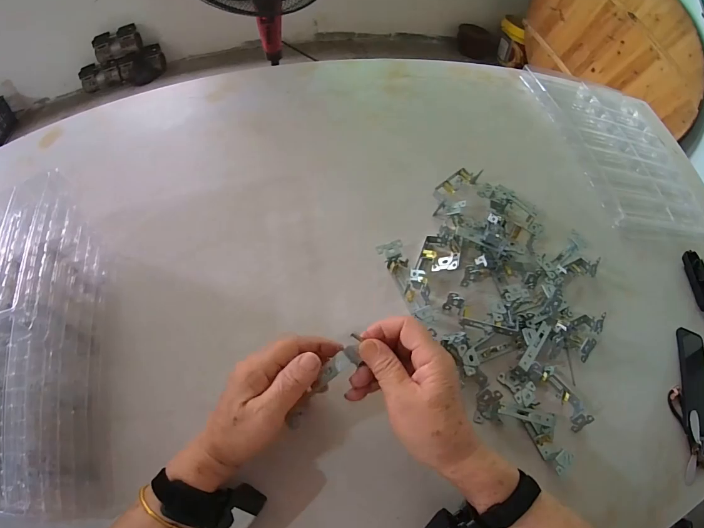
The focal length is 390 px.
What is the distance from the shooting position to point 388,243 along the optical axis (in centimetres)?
45.2

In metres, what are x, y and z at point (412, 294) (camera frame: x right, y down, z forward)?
(0.069, 0.033, 0.436)

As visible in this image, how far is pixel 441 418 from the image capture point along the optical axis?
273 mm

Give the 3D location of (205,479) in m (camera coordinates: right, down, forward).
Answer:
(-0.119, 0.179, 0.268)

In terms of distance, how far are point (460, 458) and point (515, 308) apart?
22.8 cm

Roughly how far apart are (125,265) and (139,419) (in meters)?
0.206

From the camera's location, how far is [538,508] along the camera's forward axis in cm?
25.8

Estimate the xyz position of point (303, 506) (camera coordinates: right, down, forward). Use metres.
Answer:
(-0.041, 0.233, 0.318)

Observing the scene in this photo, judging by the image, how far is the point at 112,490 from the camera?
0.966 feet

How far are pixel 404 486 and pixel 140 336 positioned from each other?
1.108ft

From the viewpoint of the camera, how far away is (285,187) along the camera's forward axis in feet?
1.701

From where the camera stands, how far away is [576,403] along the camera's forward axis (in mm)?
382

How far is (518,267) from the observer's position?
0.471 meters

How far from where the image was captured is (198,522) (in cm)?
26.3

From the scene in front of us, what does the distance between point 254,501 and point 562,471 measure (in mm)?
323

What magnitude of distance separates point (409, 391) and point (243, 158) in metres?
0.419

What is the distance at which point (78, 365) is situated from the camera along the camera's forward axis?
31.0 centimetres

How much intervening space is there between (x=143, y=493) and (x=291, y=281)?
0.278m
